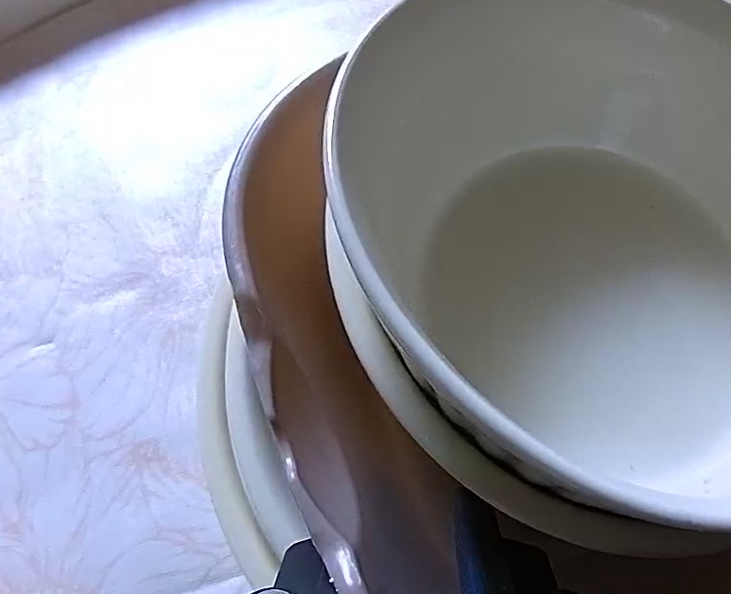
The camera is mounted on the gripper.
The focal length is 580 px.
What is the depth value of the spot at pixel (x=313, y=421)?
approx. 0.089 metres
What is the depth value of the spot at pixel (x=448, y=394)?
approx. 0.066 metres
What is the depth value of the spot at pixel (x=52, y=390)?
approx. 0.176 metres
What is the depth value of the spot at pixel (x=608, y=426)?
approx. 0.107 metres
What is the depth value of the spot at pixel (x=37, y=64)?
approx. 0.255 metres
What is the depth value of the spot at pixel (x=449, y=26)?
approx. 0.111 metres
